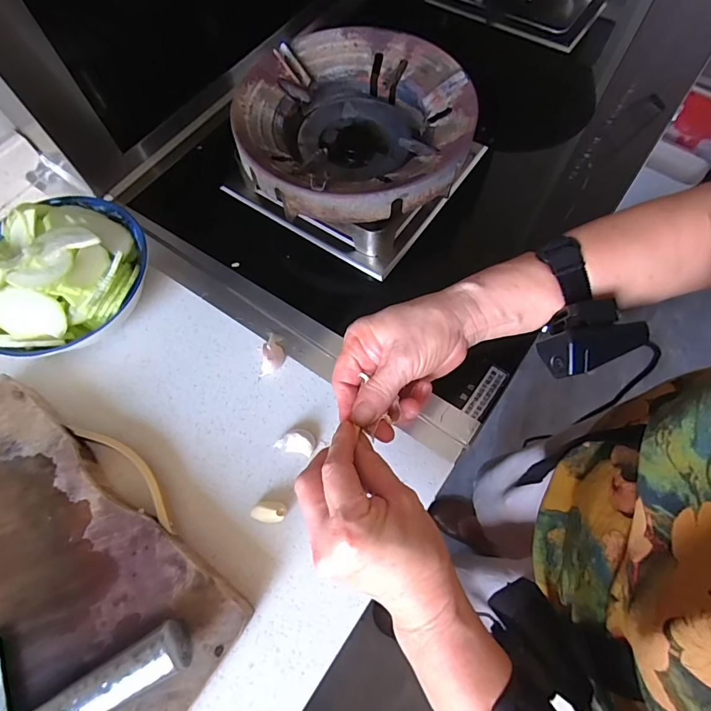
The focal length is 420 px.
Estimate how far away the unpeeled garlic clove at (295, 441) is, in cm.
37.7
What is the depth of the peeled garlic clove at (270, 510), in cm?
35.0
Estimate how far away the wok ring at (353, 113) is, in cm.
46.6
